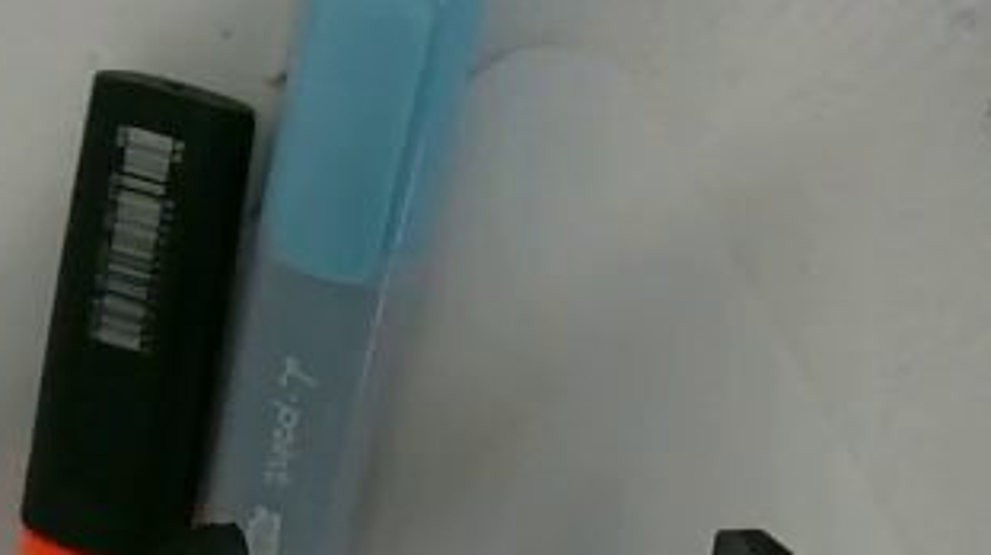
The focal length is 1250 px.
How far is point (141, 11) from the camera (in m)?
0.180
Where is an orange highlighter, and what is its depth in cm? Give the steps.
Pixel: (157, 202)
Opposite edges: (49, 346), (219, 372)
Size in the image = √((219 - 49)² + (372 - 346)²) = 172 px
Actual size ≈ 2.5 cm
Distance = focal length · actual size / size in the image = 1250 · 2.5 / 172 = 18.2 cm
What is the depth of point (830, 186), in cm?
17.7
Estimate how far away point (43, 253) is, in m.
0.195
